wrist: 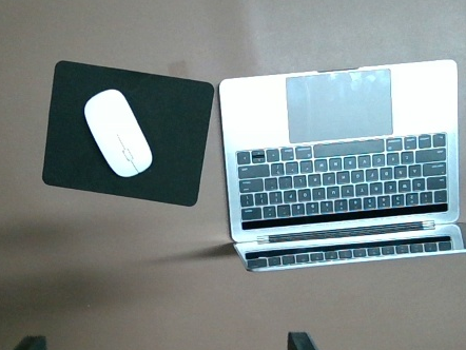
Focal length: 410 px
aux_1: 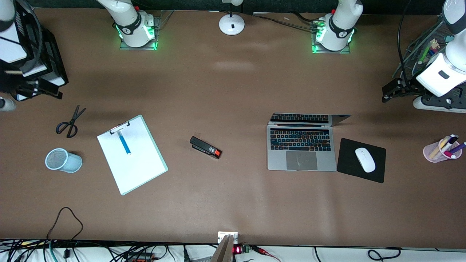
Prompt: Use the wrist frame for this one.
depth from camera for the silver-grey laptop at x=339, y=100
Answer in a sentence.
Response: The distance from the camera to the silver-grey laptop at x=339, y=100 is 53.7 centimetres.

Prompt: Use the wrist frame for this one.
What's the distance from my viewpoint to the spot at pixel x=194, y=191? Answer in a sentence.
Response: From the lens, the spot at pixel x=194, y=191 is about 53.4 centimetres away.

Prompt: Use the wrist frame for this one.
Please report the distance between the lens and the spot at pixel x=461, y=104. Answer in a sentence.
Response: The distance between the camera and the spot at pixel x=461, y=104 comes out to 55.7 centimetres.

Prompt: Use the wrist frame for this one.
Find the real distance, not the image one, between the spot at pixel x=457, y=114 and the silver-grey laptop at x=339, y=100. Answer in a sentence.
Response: The straight-line distance between the spot at pixel x=457, y=114 and the silver-grey laptop at x=339, y=100 is 15.5 centimetres.

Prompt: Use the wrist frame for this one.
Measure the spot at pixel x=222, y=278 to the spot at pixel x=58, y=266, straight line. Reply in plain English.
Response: Straight-line distance, the spot at pixel x=222, y=278 to the spot at pixel x=58, y=266: 22.2 centimetres.

